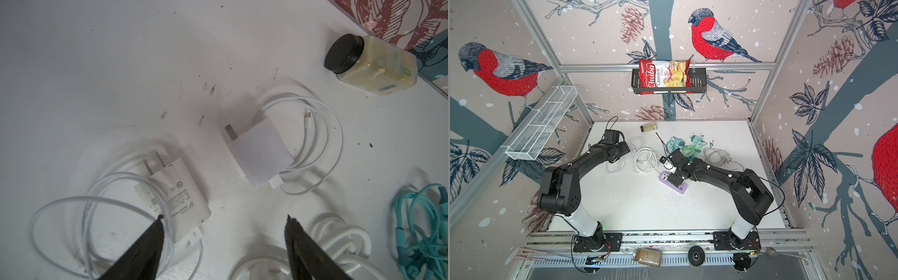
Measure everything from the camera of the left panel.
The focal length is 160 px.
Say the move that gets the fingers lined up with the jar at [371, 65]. right 18.2 cm; up 7.4 cm
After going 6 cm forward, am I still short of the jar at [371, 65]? yes
